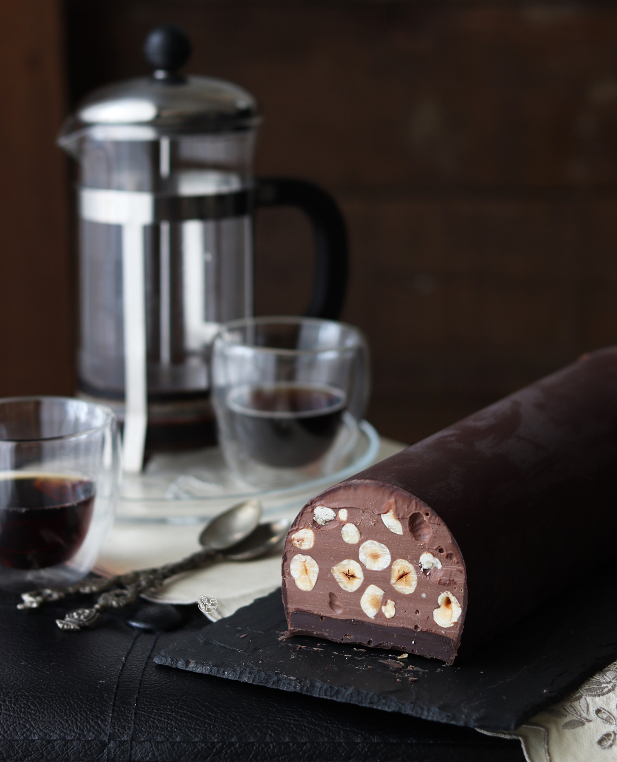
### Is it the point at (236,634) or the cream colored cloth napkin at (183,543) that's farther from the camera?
The cream colored cloth napkin at (183,543) lies farther out.

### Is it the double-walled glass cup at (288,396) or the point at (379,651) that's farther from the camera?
The double-walled glass cup at (288,396) lies farther out.

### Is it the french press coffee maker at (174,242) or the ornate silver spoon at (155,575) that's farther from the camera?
The french press coffee maker lies farther out.

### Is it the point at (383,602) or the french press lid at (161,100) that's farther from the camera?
The french press lid at (161,100) lies farther out.

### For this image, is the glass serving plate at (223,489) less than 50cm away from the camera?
no

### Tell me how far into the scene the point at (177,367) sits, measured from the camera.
718mm or so.

